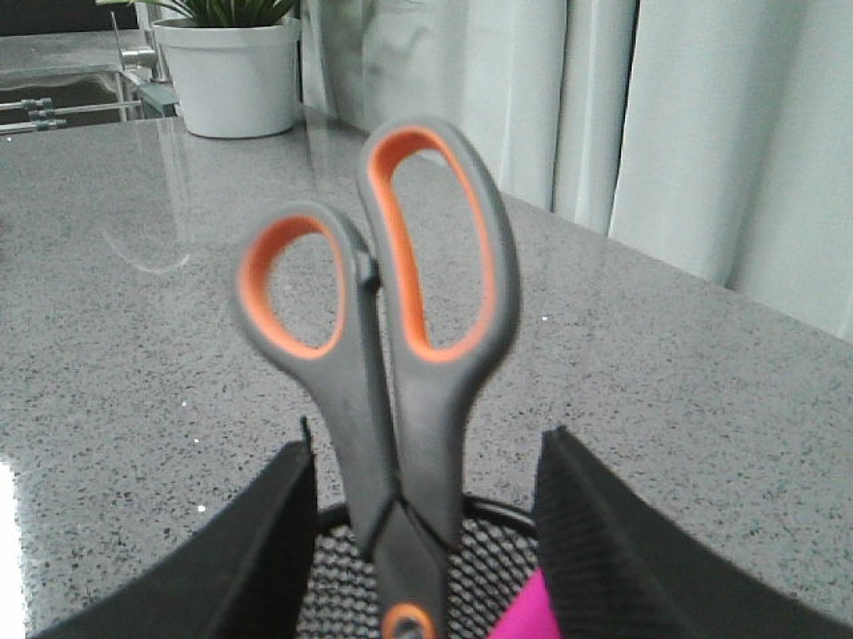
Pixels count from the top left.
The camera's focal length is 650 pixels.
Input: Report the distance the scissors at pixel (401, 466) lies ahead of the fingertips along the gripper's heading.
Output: 0.7 inches
